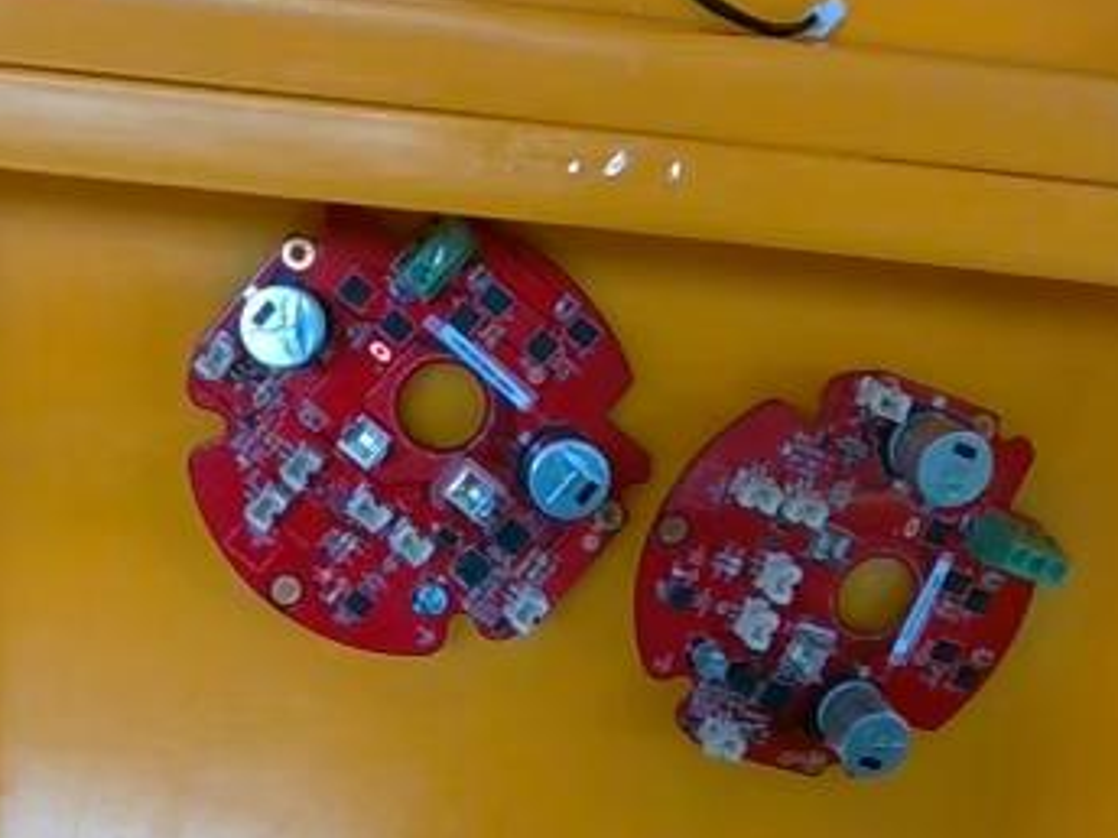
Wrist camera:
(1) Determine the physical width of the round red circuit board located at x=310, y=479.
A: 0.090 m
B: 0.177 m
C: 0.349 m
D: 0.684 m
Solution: A
